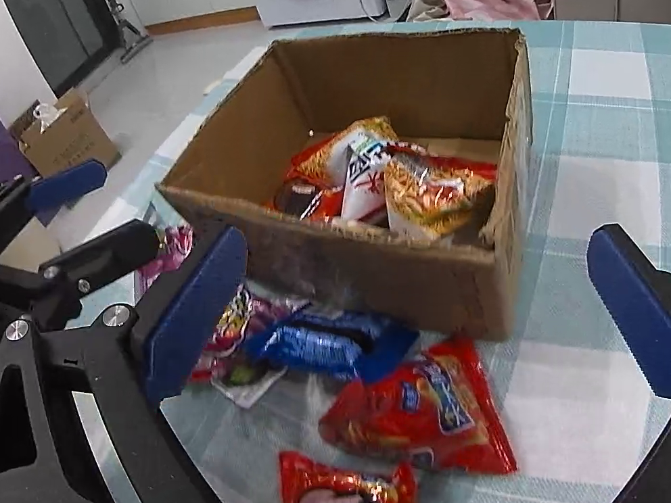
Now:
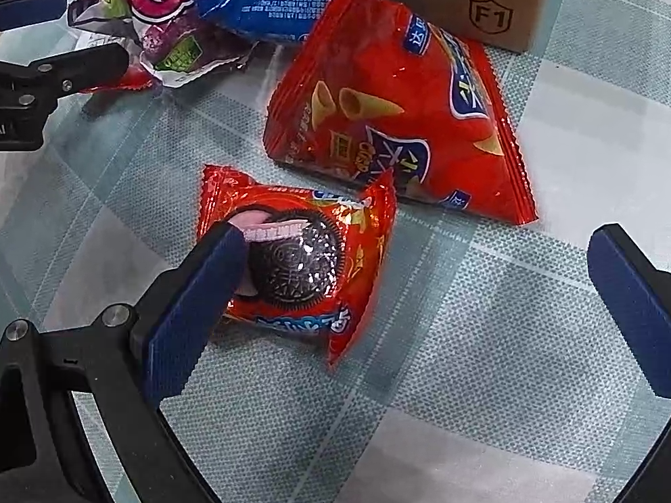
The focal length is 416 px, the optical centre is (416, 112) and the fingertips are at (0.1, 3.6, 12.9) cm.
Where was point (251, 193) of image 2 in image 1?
[317, 475]
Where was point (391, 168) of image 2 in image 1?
[409, 463]
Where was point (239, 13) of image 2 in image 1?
[281, 352]
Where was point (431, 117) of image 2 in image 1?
[430, 437]
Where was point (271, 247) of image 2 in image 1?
out of view
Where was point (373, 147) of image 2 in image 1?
[395, 455]
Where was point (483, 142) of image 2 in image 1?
[470, 440]
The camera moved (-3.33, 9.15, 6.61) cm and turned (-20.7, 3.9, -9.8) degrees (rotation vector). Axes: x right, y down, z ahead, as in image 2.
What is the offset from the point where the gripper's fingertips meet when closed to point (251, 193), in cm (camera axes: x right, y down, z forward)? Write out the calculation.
In image 1: (317, 475)
Lens distortion: too large to triangulate
Depth by eye ≈ 14.3 cm
Right of the camera ≈ -6.1 cm
Down from the camera ≈ 3.0 cm
From the fingertips = (right, down, depth) - fingertips = (-6.1, 3.0, 14.3) - (0.1, 3.6, 12.9) = (-6.2, -0.6, 1.4) cm
Between the fingers? no
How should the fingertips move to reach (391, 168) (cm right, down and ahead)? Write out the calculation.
In image 1: (409, 463)
Lens distortion: too large to triangulate
Depth by eye ≈ 15.0 cm
Right of the camera = (x - centre x) · depth / focal length = (391 - 416) · 15.0 / 416 = -0.9 cm
Down from the camera = (y - centre y) · depth / focal length = (168 - 112) · 15.0 / 416 = 2.0 cm
From the fingertips = (right, down, depth) - fingertips = (-0.9, 2.0, 15.0) - (0.1, 3.6, 12.9) = (-1.0, -1.6, 2.1) cm
Between the fingers? no
